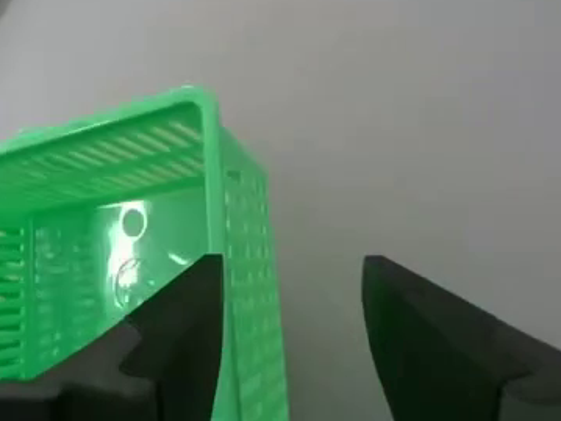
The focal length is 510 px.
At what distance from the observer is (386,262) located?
10.5 centimetres

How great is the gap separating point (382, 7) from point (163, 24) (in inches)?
5.10

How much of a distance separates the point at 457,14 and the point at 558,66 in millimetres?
55

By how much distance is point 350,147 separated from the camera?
0.262 metres

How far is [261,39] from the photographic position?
0.932ft

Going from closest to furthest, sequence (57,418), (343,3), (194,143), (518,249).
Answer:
1. (57,418)
2. (194,143)
3. (518,249)
4. (343,3)

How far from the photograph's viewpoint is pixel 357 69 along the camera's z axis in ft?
0.881

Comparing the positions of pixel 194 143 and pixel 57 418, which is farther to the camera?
pixel 194 143

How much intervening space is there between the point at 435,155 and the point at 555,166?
0.053 m

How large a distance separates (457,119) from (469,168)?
0.025 m

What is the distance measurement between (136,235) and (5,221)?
0.066m

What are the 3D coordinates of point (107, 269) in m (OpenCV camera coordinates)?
(-0.088, 0.030, 0.252)

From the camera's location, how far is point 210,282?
0.091 m

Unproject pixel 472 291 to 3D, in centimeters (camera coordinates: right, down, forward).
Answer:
(8.8, 3.7, 23.9)

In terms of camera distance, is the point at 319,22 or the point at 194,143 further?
the point at 319,22

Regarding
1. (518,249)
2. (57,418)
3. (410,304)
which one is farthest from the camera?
(518,249)

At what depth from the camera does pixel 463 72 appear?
0.843ft

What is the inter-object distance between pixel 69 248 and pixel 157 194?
56 millimetres

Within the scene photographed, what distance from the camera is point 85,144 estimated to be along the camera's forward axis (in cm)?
18.2

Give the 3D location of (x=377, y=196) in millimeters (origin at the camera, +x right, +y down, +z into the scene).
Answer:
(48, -7, 255)

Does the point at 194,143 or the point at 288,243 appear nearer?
the point at 194,143

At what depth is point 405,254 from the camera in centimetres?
24.8

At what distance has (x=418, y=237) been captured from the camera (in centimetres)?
24.8
